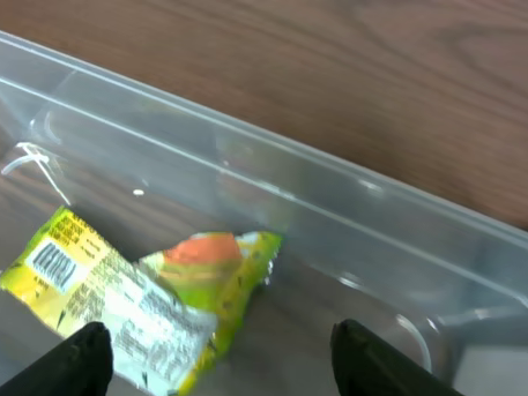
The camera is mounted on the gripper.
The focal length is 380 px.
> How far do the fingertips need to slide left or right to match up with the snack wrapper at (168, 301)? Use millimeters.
left: 24 mm
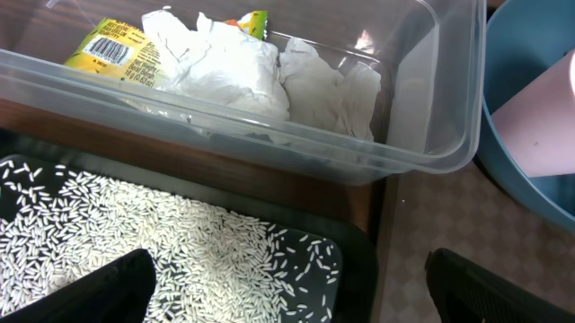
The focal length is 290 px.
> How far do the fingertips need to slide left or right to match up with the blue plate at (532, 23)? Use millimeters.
right: 206 mm
